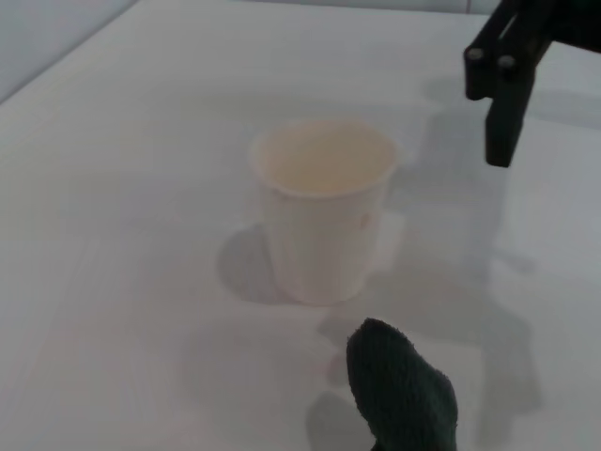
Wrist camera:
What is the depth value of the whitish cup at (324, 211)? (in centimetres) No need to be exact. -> About 25 cm.
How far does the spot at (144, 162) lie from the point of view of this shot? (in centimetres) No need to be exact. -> About 41 cm.
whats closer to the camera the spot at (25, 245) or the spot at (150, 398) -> The spot at (150, 398).
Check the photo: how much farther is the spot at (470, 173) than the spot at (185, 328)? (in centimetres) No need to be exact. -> About 11 cm.
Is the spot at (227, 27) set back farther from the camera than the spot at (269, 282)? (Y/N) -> Y.
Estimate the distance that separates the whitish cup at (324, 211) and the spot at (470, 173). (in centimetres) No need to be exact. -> About 19 cm.
